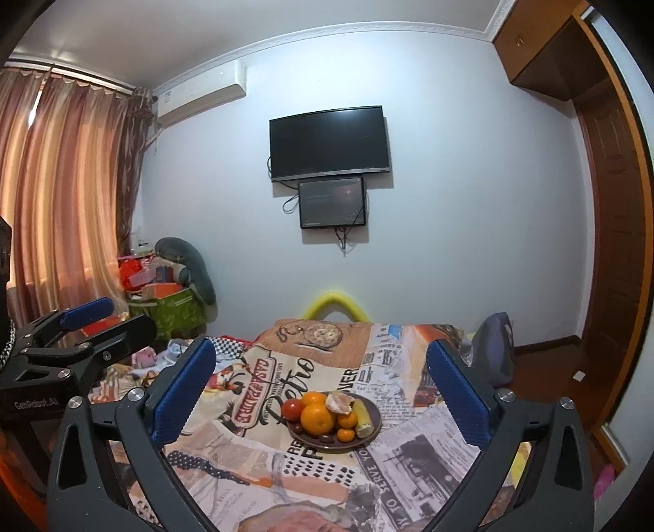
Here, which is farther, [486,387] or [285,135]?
[285,135]

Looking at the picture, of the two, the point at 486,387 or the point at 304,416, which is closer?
the point at 486,387

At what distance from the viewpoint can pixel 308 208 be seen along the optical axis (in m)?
1.463

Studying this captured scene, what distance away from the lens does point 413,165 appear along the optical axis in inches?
53.44

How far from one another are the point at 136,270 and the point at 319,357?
1554 mm

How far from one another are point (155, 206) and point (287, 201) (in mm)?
1232

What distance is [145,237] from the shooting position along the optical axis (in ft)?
5.925

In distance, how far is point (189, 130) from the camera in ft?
5.307

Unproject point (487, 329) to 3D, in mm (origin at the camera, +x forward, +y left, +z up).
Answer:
(1282, -1031, -358)

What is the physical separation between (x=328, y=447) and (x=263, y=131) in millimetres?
1737

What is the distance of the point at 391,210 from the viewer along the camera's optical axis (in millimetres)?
1435

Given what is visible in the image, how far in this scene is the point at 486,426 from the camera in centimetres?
6.2

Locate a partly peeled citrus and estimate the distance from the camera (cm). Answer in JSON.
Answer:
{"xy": [339, 402], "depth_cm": 42.4}

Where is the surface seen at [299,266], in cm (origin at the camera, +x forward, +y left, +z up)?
(161.5, 12.9, 2.8)

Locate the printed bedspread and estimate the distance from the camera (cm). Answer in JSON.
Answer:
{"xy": [413, 450], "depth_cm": 35.4}

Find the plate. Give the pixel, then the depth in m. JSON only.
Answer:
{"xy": [370, 433], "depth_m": 0.401}

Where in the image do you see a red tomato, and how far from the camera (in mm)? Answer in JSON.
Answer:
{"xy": [293, 409], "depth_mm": 441}

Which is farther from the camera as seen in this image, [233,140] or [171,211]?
[171,211]

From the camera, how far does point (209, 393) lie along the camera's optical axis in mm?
509

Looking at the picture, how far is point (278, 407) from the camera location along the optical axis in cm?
51.0

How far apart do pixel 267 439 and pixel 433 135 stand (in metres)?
1.673
